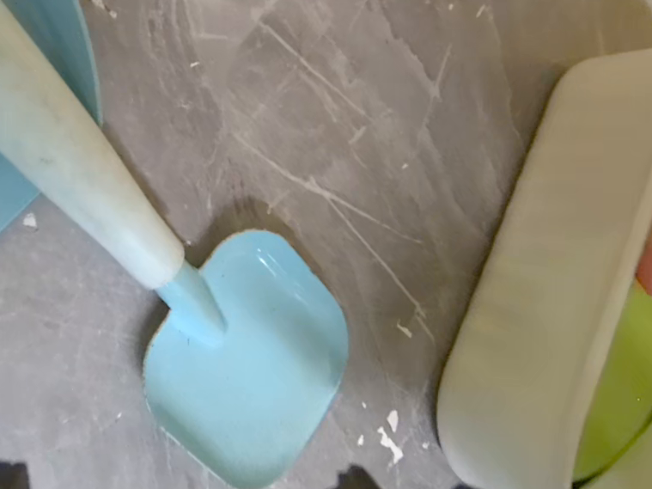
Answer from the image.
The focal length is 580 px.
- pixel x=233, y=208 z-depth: 20.7 centimetres
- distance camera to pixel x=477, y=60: 29.9 centimetres
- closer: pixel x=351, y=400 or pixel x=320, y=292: Pixel x=320, y=292
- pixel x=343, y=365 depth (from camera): 24.5 centimetres
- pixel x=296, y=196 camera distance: 22.8 centimetres
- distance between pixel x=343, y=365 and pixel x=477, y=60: 15.3 centimetres
